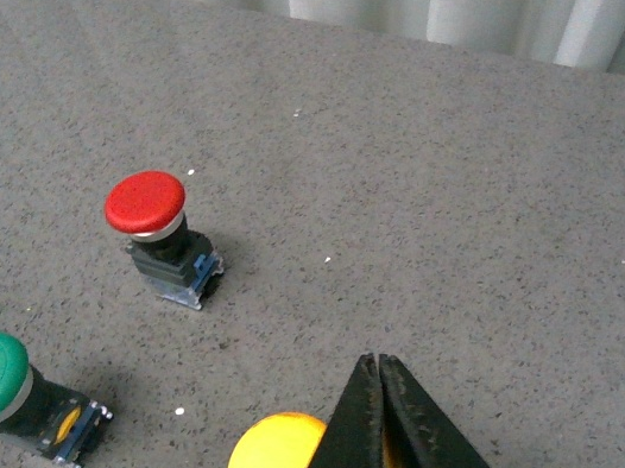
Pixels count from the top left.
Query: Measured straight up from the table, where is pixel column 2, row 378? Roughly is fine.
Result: 8 centimetres
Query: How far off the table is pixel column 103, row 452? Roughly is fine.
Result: 0 centimetres
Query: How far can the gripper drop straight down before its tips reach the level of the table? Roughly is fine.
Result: 14 centimetres
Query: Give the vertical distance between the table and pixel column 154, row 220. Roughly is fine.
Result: 8 centimetres
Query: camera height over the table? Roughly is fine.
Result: 24 centimetres
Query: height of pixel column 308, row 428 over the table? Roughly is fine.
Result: 8 centimetres
